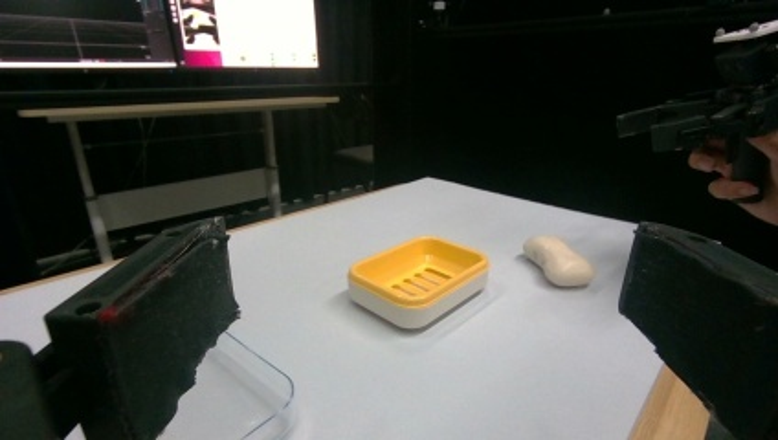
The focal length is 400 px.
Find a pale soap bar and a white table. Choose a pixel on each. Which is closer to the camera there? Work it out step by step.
Pale soap bar: pixel (558, 263), depth ~ 41.4 cm
White table: pixel (514, 367), depth ~ 30.2 cm
Compare the depths: 30.2 < 41.4
Closer to the camera: white table
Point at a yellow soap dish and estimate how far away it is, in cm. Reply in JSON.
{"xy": [419, 279], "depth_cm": 41.4}
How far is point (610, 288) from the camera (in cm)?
41.6
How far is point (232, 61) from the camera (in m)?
1.70
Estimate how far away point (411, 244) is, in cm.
43.7
